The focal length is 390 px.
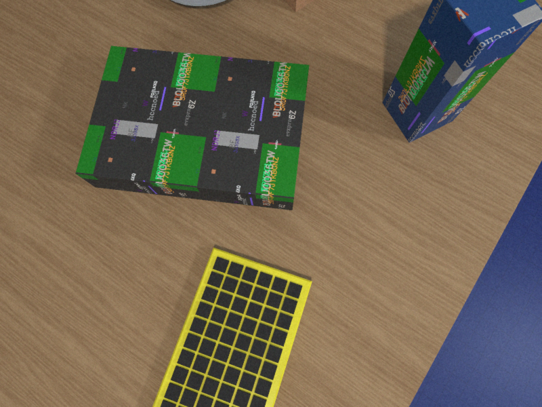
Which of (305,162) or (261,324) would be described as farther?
(305,162)

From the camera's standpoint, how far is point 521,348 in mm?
1157

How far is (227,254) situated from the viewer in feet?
1.587

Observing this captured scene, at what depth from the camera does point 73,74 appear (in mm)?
576

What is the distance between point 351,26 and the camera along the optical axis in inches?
23.21

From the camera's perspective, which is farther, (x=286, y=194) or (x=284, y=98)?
(x=284, y=98)

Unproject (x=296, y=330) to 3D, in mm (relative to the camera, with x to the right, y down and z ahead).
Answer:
(30, 150, 459)

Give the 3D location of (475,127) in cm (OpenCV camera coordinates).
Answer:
(28.5, -10.6, 54.0)

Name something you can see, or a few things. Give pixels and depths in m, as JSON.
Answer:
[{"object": "box", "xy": [196, 127], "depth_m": 0.487}]

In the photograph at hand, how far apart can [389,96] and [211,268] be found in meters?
0.329

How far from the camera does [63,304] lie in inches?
19.09

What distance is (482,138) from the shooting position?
0.535m

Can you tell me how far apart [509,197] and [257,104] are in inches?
13.92

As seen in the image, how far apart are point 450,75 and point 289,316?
31.6 cm

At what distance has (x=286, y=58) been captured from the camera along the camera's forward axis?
0.576 meters

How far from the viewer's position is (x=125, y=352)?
0.468 meters

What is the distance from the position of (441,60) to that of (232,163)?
0.254m

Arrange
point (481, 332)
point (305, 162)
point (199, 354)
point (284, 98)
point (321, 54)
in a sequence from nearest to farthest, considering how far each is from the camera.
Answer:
point (199, 354) < point (284, 98) < point (305, 162) < point (321, 54) < point (481, 332)
